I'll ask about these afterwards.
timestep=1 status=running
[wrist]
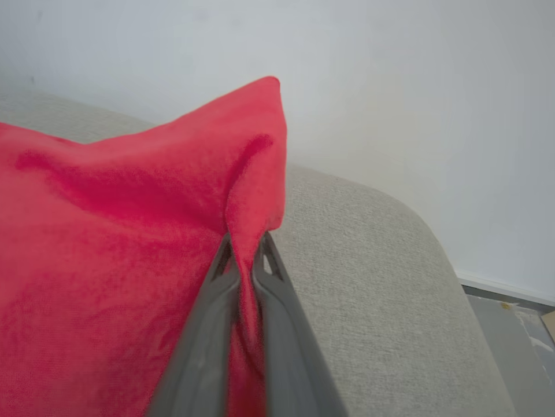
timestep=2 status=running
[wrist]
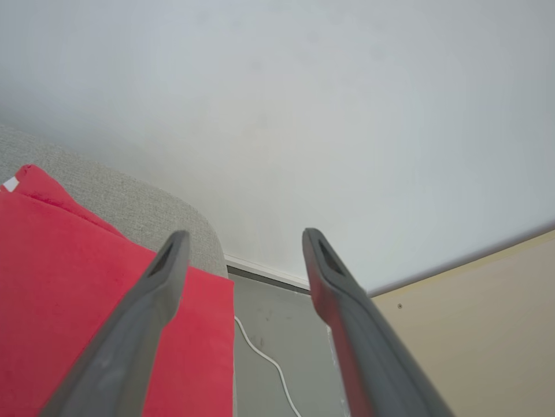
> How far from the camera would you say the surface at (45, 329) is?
5.3 inches
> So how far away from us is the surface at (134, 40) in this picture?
11.3 inches
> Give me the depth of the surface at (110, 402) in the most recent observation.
2.0 inches
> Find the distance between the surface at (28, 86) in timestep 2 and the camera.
11.7 inches
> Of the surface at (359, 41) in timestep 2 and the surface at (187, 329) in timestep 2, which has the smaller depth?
The surface at (187, 329) in timestep 2
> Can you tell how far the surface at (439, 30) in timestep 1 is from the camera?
13.2 inches
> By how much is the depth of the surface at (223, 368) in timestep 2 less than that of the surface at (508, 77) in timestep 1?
6.1 inches
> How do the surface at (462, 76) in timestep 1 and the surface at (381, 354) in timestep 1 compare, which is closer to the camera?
The surface at (381, 354) in timestep 1
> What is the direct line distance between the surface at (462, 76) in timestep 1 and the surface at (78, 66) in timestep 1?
18.8 inches
